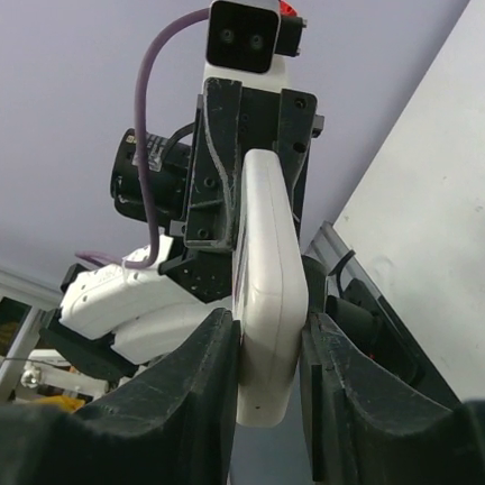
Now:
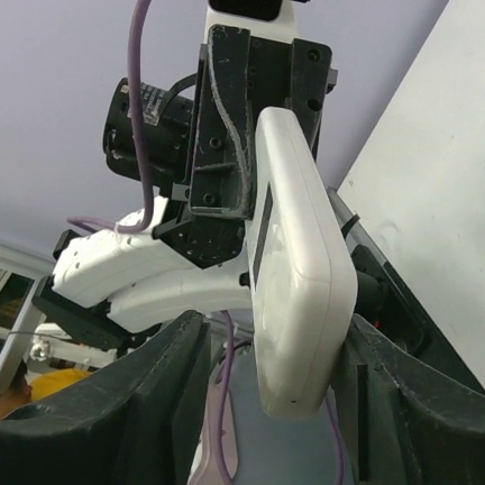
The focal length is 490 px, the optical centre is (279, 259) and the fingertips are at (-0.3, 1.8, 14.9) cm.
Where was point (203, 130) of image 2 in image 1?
[198, 171]
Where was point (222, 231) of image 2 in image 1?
[223, 268]
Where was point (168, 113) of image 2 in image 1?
[170, 159]
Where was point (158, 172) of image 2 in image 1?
[162, 214]
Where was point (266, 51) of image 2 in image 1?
[257, 99]
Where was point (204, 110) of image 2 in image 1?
[199, 153]
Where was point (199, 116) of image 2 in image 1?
[195, 158]
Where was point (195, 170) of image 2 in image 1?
[191, 207]
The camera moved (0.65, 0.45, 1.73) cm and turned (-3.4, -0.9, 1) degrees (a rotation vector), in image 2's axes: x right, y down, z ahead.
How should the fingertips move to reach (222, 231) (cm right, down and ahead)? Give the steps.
In image 1: (223, 268)
Lens distortion: small, but the parallax is too slight for a reliable depth
Depth by eye ≈ 39.6 cm
Right of the camera = (x - centre x) * depth / focal length = (222 - 279) * 39.6 / 490 = -4.6 cm
Down from the camera = (y - centre y) * depth / focal length = (231 - 259) * 39.6 / 490 = -2.3 cm
Offset = (right, down, depth) - fingertips = (-4.6, -2.3, 39.6) - (-0.3, 1.8, 14.9) = (-4.3, -4.1, 24.7) cm
Would the fingertips close on that exact spot? no
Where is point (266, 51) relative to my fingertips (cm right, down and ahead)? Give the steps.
In image 1: (257, 99)
Lens distortion: too large to triangulate
Depth by eye ≈ 26.2 cm
Right of the camera = (x - centre x) * depth / focal length = (266 - 279) * 26.2 / 490 = -0.7 cm
Down from the camera = (y - centre y) * depth / focal length = (51 - 259) * 26.2 / 490 = -11.1 cm
Offset = (right, down, depth) - fingertips = (-0.7, -11.1, 26.2) - (-0.3, 1.8, 14.9) = (-0.4, -12.9, 11.3) cm
Would the fingertips close on that exact spot? no
